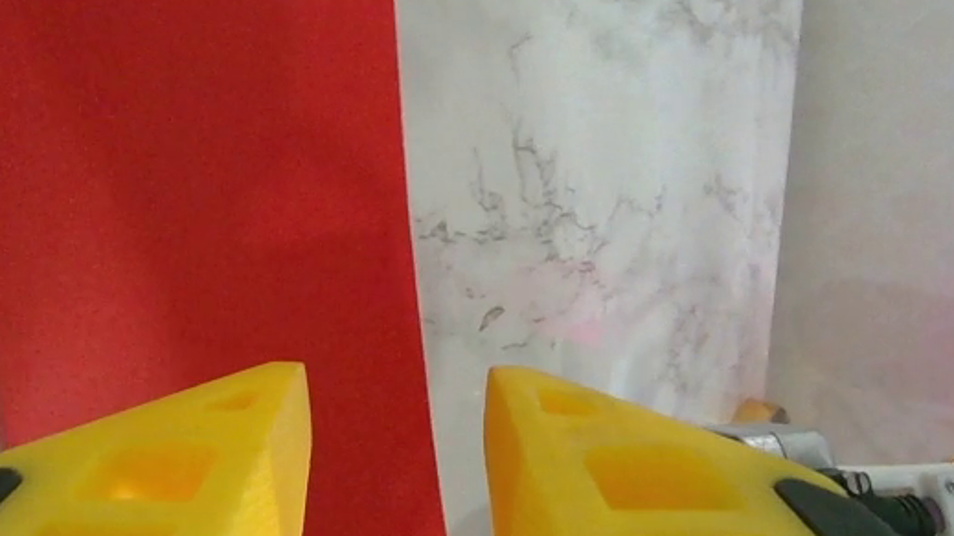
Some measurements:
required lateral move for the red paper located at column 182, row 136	left
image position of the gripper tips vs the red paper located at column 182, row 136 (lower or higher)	lower
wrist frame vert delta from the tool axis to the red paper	1.0 cm up
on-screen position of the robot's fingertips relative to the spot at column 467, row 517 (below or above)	above
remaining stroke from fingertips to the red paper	5.9 cm
